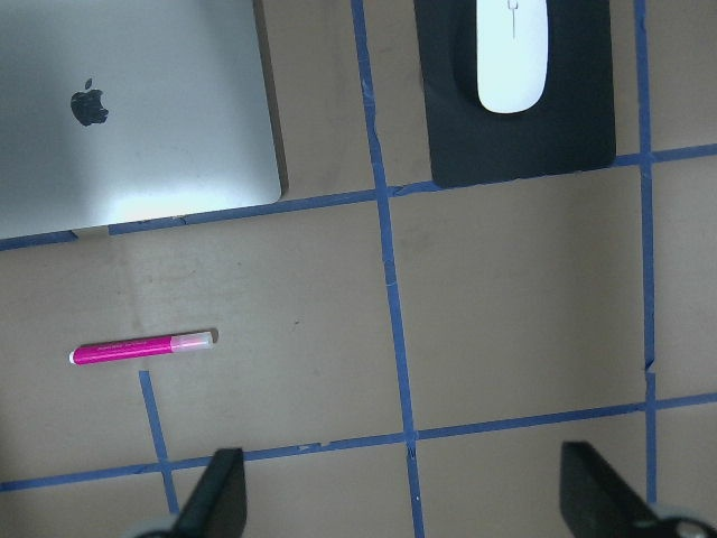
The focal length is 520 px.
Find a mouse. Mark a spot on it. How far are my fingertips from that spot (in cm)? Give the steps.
Where the fingertips would meet: at (399, 456), depth ≈ 16.0 cm
Mouse: at (511, 27), depth ≈ 41.6 cm
Forward = object depth - fingertip depth = 41.6 - 16.0 = 25.6 cm
Right of the fingertips ≈ 10.8 cm
Down from the fingertips ≈ -25.1 cm
Distance = √(forward² + right² + down²) = √(25.6² + 10.8² + (-25.1)²) = 37.4 cm
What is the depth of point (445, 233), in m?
0.467
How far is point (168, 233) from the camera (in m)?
0.464
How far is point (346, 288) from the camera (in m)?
0.476
